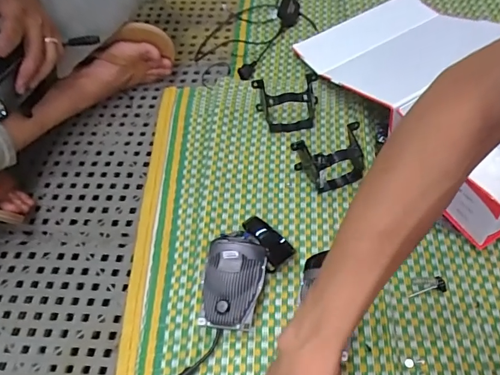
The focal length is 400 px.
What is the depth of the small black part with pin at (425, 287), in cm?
55.2
